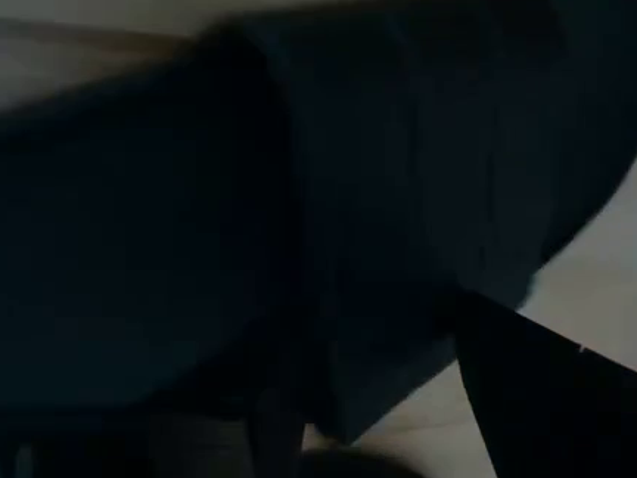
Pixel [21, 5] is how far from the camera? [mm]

109 millimeters

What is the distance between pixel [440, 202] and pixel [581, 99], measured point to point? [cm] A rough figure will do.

6 centimeters

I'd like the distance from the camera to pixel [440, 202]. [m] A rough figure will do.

0.12 meters

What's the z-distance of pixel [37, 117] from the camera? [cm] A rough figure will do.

10 centimeters

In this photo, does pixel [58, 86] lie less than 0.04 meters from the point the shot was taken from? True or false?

False

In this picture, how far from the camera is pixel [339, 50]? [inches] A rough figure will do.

4 inches

